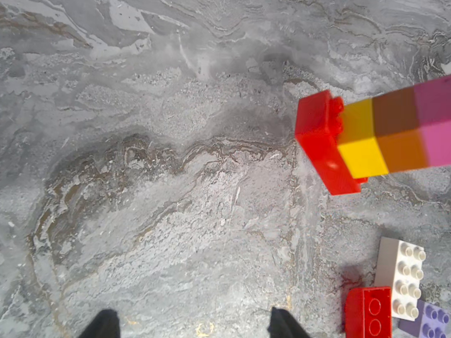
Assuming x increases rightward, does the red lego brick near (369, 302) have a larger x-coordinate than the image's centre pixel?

Yes

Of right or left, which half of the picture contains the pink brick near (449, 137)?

Right

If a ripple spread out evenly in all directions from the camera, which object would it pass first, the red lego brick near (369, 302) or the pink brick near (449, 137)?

The pink brick

